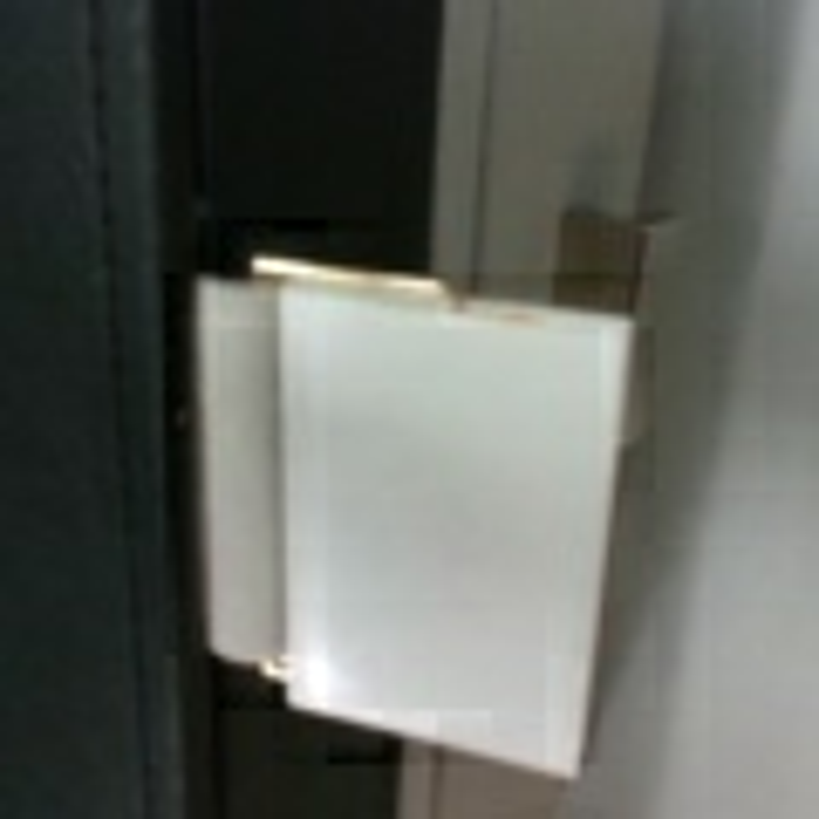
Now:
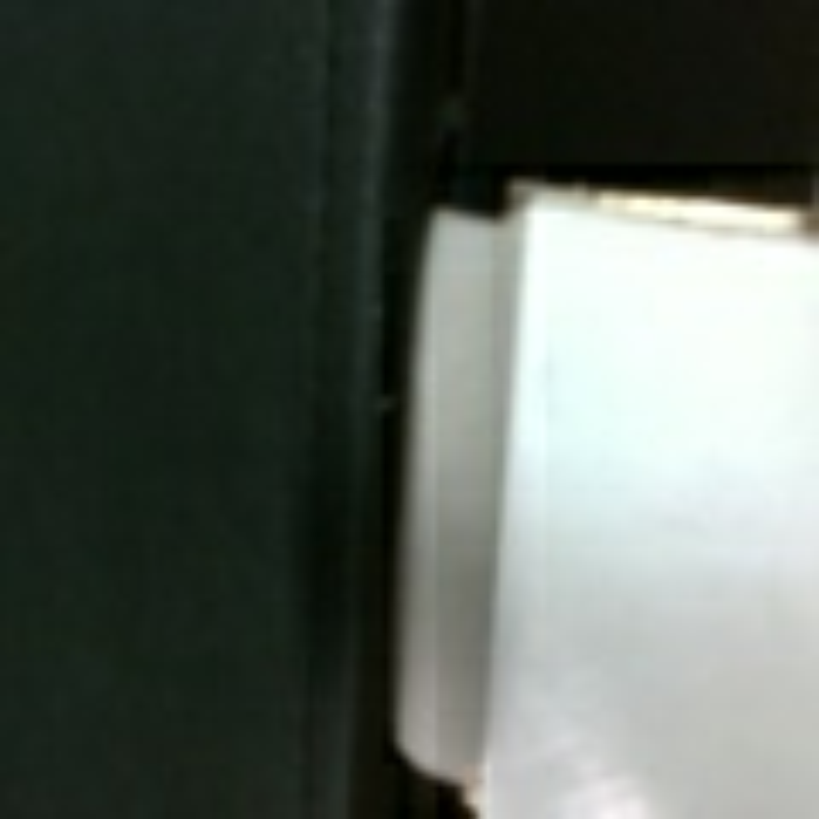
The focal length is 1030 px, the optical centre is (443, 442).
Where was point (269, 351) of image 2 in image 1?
[65, 382]
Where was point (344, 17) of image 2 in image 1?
[111, 147]
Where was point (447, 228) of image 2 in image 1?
[211, 291]
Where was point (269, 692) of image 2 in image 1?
[95, 635]
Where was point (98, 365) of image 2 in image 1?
out of view
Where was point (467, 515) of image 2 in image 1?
[251, 483]
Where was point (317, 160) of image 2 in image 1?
[98, 245]
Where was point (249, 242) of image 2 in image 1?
[33, 300]
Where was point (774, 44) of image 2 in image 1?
[396, 119]
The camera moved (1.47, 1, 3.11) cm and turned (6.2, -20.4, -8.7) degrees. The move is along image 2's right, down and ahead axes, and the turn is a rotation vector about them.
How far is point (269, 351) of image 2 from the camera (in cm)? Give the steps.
In image 1: (65, 382)
Lens distortion: small
Without the rotation = (65, 382) rotated by (-6.2, 20.4, 8.7) degrees = (451, 469)
Parallax in x = 451 - 269 = 182 px
Pixels from centre = 451 - 443 = 8 px
Depth = (focal length * move right - pixels from centre * move ahead) / parallax = (1030 * 1.47 - 8 * 3.11) / 182 = (1514.1 - 24.88) / 182 = 1489.22 / 182 = 8.2 cm
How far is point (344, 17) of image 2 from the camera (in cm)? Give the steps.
In image 1: (111, 147)
Lens distortion: small
Without the rotation = (111, 147) rotated by (-6.2, 20.4, 8.7) degrees = (528, 258)
Parallax in y = 258 - 17 = 241 px
Pixels from centre = 258 - 442 = -184 px
Depth = (focal length * move down - pixels from centre * move ahead) / parallax = (1030 * 1 - (-184) * 3.11) / 241 = (1030 - (-572.24)) / 241 = 1602.24 / 241 = 6.6 cm
